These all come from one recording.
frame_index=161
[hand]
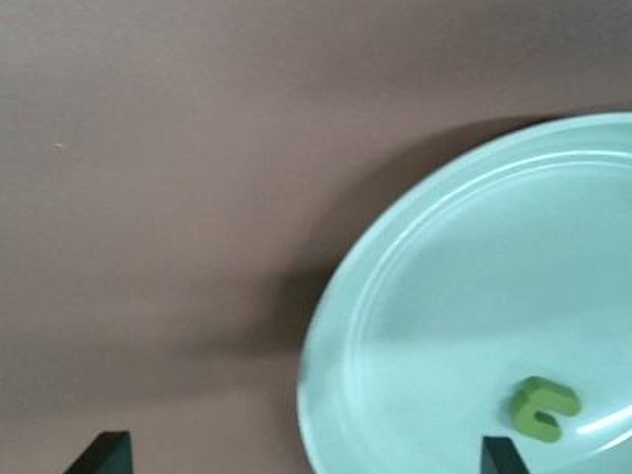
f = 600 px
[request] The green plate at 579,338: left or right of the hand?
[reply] Right.
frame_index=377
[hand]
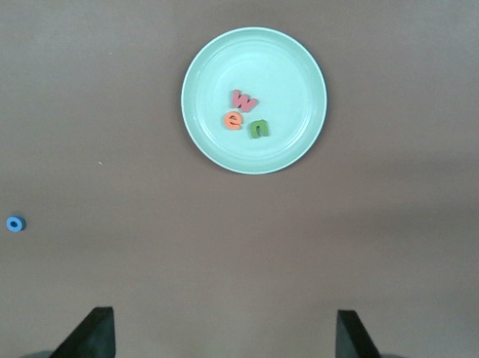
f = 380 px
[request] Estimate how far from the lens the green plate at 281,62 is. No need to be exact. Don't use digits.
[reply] Fifty-two centimetres.
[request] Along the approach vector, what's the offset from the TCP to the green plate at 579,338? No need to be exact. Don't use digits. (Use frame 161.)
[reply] Seven centimetres.
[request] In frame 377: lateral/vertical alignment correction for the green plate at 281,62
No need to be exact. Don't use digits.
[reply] Five centimetres to the right; eighteen centimetres up.
